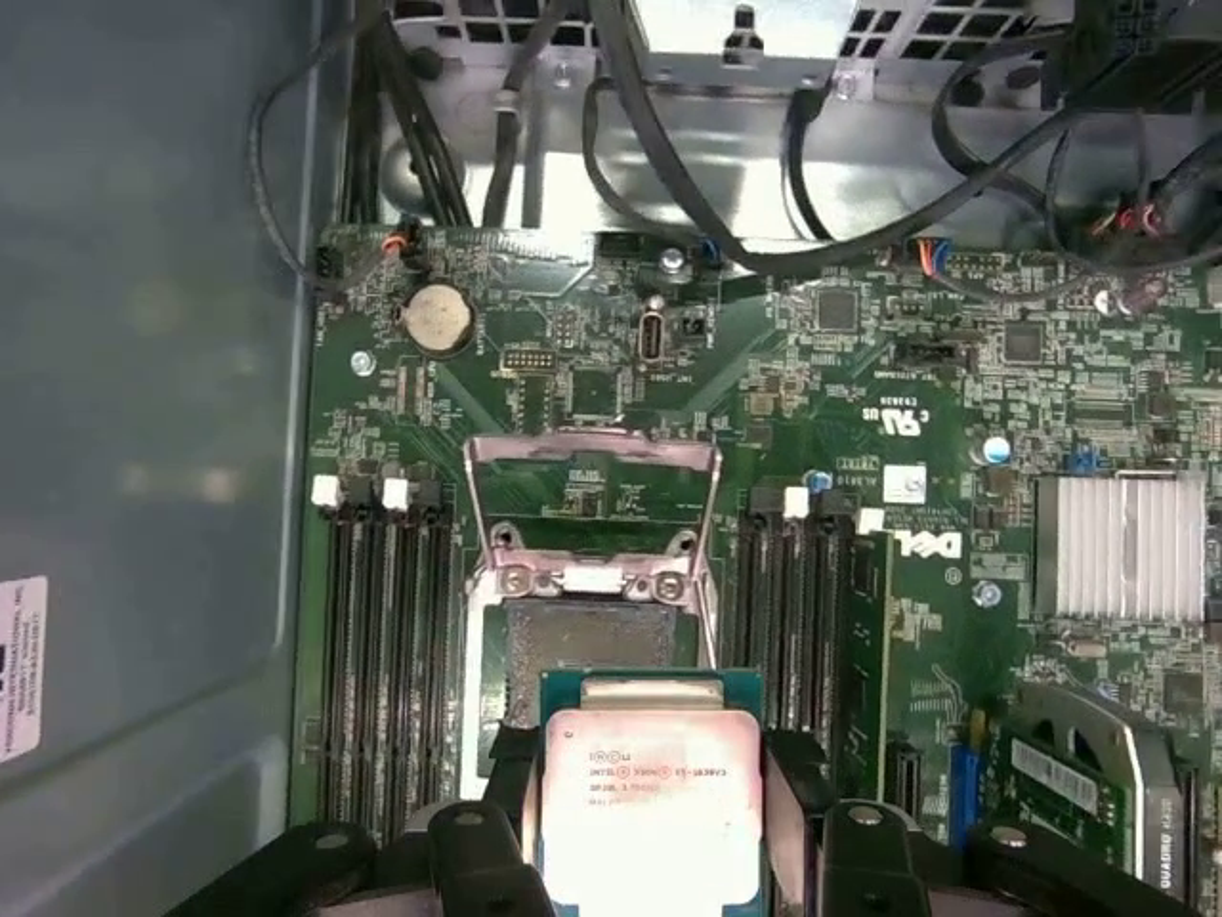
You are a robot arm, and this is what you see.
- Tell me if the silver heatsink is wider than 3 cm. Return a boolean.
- True
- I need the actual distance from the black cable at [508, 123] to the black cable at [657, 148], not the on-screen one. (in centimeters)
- 9.5 cm
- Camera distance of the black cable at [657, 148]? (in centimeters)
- 17.9 cm
